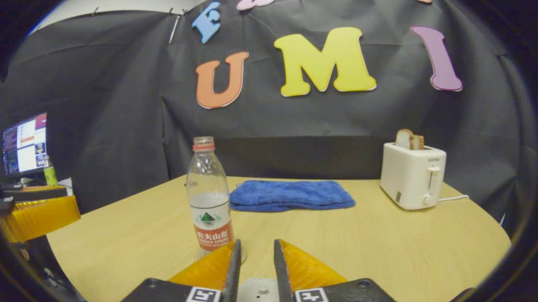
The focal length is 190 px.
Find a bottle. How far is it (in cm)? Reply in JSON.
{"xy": [208, 191], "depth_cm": 24.4}
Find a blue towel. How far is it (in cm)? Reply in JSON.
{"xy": [259, 196], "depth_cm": 53.5}
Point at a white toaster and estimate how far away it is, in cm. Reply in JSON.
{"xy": [411, 178], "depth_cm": 32.9}
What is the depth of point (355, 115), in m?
0.547
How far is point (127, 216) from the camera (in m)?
0.469
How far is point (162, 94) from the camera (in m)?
0.879
